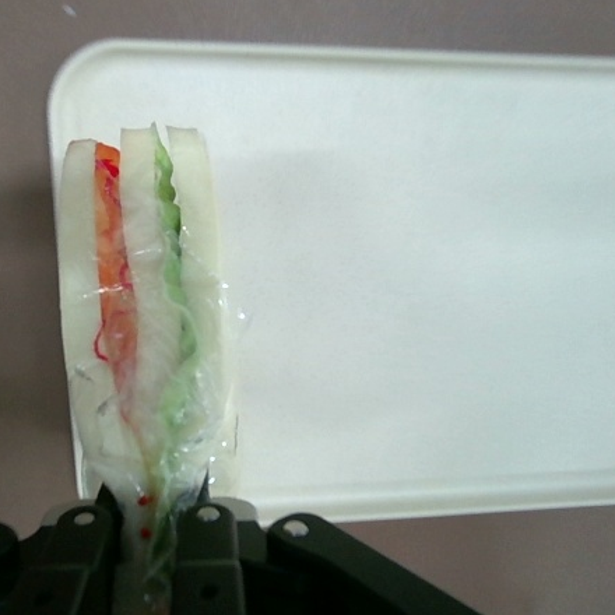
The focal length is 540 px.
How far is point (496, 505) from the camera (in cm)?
35.9
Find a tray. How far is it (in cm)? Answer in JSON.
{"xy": [450, 225], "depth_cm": 30.5}
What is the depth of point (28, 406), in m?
0.31
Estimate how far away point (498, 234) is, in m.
0.31
